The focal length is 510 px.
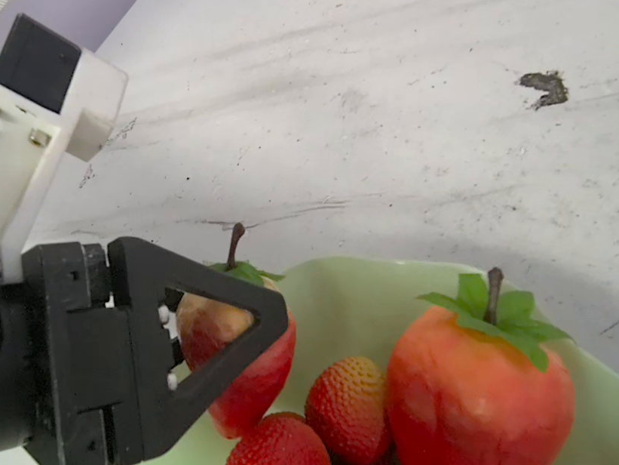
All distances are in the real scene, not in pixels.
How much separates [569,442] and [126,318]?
0.164m

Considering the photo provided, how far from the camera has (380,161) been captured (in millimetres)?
358

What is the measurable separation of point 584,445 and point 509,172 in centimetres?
15.8

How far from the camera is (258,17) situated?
50.6cm

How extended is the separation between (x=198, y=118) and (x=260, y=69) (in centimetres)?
6.9

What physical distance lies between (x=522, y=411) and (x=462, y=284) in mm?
46

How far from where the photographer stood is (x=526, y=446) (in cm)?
17.2

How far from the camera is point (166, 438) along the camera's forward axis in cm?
14.8

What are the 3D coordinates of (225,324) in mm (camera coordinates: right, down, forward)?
(-33, 33, 189)

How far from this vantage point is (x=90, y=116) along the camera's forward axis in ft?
0.546

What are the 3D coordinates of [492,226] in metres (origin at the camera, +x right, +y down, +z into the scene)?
(0.095, -0.002, 0.306)

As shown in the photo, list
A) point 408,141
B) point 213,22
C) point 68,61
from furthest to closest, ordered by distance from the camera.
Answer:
point 213,22 → point 408,141 → point 68,61

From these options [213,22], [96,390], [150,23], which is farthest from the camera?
[150,23]

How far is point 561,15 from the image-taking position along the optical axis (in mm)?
365

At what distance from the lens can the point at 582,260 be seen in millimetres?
281

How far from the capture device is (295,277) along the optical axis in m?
0.263

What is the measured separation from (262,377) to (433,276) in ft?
0.281

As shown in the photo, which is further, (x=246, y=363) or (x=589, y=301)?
(x=589, y=301)

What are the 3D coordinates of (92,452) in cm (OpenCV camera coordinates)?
(-6.1, 5.8, 13.1)

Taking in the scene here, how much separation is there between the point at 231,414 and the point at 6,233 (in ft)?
0.365

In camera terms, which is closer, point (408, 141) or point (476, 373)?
point (476, 373)

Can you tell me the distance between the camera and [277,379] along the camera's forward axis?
0.213 metres

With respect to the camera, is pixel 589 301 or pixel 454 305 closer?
pixel 454 305
